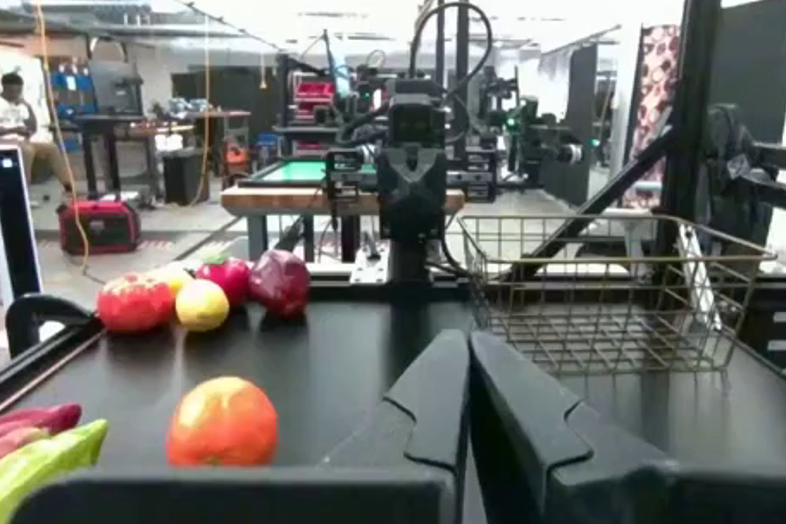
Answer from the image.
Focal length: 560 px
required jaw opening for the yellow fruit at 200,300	6 centimeters
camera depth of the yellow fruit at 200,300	63 centimeters
